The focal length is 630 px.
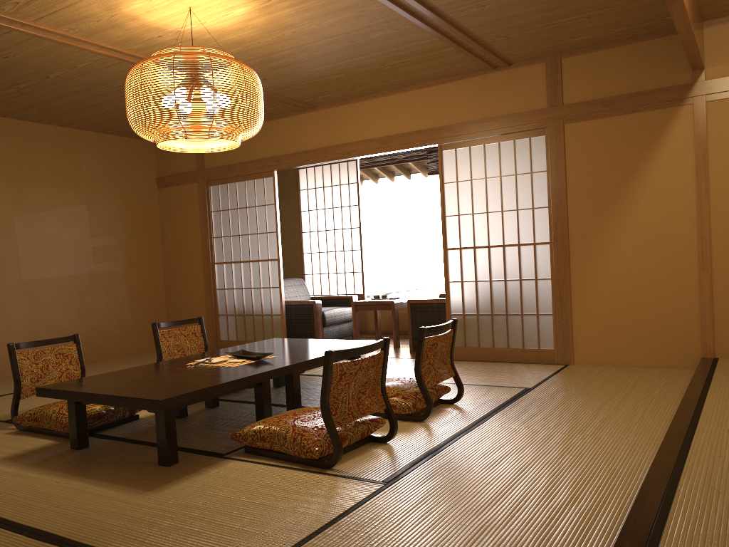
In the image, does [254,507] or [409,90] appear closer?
[254,507]

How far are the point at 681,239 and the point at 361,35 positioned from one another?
2.76m

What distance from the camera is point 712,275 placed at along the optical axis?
4567 mm

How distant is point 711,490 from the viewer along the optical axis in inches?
84.9

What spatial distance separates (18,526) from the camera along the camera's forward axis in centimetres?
241

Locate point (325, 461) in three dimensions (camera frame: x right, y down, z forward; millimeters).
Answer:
(-177, 801, 2879)

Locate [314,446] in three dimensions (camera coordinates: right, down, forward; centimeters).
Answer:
(-23, 74, 290)

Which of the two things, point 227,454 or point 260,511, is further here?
point 227,454

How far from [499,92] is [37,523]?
178 inches

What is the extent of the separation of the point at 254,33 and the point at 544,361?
3.39 metres

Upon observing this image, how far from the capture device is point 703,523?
6.27 feet

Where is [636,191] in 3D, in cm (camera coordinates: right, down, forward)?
(206, -72, 480)

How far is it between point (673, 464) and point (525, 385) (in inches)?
79.5

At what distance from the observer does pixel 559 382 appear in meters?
4.50

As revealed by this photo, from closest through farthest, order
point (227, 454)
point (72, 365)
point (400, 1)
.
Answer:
point (227, 454) < point (400, 1) < point (72, 365)

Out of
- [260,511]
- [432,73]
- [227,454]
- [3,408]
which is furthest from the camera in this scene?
[432,73]

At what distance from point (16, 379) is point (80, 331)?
288 cm

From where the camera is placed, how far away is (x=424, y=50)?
15.7ft

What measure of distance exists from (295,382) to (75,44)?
8.83ft

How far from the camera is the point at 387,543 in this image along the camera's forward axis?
2093 mm

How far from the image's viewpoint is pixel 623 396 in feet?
13.0

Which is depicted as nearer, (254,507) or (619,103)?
(254,507)

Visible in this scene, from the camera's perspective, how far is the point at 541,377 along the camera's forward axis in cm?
468
